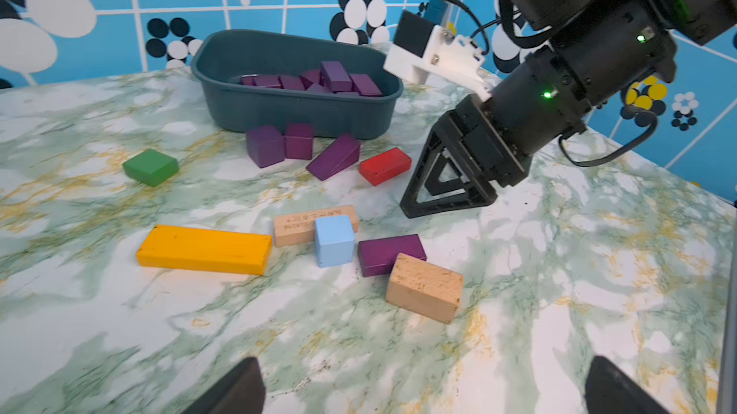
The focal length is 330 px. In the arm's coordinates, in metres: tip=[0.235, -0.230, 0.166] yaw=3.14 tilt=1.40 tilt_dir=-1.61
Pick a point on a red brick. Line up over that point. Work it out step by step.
Red brick: pixel (384, 166)
Spot straight below the gripper: below the image
Offset right in the image ≈ -0.013 m
Offset up in the image ≈ 0.287 m
Image right, in the arm's axes = (cos(yaw), sin(yaw)) = (cos(3.14), sin(3.14)) = (-1.000, 0.002)
Image up, in the arm's axes = (-sin(yaw), cos(yaw)) = (-0.002, -1.000)
Move = offset right × image right + offset up × image up = -0.013 × (-1.000, 0.002) + 0.287 × (-0.002, -1.000) = (0.012, -0.287) m
Target = tip + move = (0.235, -0.230) + (0.012, -0.287) = (0.247, -0.517) m
Length of the move = √(0.012² + (-0.287)²) = 0.287 m
Lined up already (within 0.02 m)? 0.287 ≥ 0.02, so no
